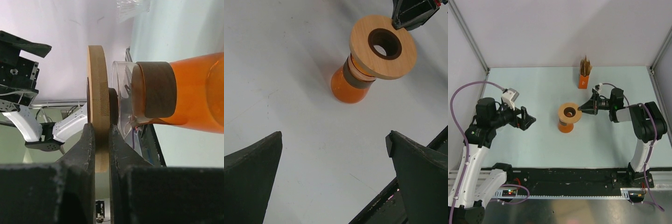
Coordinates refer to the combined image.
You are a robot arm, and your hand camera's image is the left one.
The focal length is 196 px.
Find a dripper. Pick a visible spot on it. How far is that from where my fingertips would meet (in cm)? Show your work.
Where the fingertips would meet: pixel (103, 127), depth ≈ 14.9 cm
Dripper: pixel (131, 2), depth ≈ 50.6 cm
Ahead = object depth - fingertip depth = 50.6 - 14.9 = 35.7 cm
Right of the fingertips ≈ 6.9 cm
Down from the fingertips ≈ -28.8 cm
Distance = √(ahead² + right² + down²) = √(35.7² + 6.9² + (-28.8)²) = 46.4 cm
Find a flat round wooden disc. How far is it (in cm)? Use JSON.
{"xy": [94, 79], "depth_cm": 13.3}
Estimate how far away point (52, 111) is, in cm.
103.8
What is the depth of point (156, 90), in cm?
17.7
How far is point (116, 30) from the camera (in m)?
0.765
